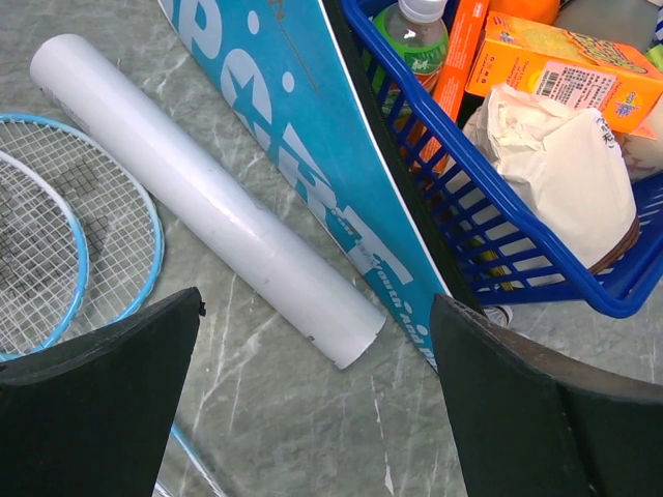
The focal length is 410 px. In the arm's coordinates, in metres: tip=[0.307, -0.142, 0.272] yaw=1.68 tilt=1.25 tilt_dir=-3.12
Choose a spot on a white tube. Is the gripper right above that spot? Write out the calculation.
White tube: at (293, 279)
Where the gripper would land: (249, 360)
Gap right in the picture ≈ 0.026 m
Gap up in the picture ≈ 0.065 m
Picture right, in the arm's axes = (cos(yaw), sin(yaw)) = (cos(1.68), sin(1.68)) = (-0.109, 0.994)
Picture up, in the arm's axes = (-sin(yaw), cos(yaw)) = (-0.994, -0.109)
Move = gap right · picture right + gap up · picture up = 0.026 · (-0.109, 0.994) + 0.065 · (-0.994, -0.109) = (-0.067, 0.019) m
New position = tip + move = (0.307, -0.142) + (-0.067, 0.019) = (0.240, -0.123) m
Length of the move = √((-0.067)² + 0.019²) = 0.070 m
Lined up (within 0.02 m)? 0.070 ≥ 0.02, so no
